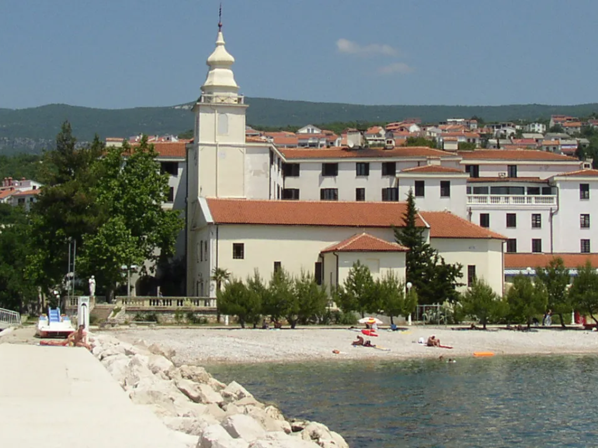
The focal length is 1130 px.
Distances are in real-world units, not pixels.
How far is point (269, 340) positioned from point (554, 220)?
2686cm

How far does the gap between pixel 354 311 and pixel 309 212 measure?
7.85 m

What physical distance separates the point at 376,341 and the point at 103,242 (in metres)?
14.6

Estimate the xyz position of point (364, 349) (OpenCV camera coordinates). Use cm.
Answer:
(240, 464, 4187)

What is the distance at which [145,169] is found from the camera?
5569cm

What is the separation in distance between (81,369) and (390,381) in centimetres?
1038

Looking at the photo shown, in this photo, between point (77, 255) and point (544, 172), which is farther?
point (544, 172)

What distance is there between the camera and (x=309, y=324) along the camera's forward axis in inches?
1952

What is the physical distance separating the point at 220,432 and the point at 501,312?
117 ft

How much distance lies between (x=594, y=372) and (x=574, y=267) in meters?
23.0

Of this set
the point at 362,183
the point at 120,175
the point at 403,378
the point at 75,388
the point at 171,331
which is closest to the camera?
the point at 75,388

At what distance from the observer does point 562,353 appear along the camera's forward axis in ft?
147

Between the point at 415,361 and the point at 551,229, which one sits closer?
the point at 415,361

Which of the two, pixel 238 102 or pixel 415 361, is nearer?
pixel 415 361

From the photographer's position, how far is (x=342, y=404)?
28.0 metres

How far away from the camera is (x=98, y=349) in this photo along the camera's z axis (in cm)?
3335

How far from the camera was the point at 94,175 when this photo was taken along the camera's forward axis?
54.0 metres

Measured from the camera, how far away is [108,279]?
170 ft

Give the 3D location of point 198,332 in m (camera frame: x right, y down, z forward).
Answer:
(-3.94, 4.29, 44.58)

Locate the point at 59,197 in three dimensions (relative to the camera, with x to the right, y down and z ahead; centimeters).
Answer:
(-1108, -123, 5218)

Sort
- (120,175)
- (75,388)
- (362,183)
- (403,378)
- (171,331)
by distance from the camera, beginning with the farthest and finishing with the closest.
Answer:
(362,183)
(120,175)
(171,331)
(403,378)
(75,388)

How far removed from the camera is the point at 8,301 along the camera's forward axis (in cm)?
6503

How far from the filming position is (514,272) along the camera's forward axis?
60.4 m
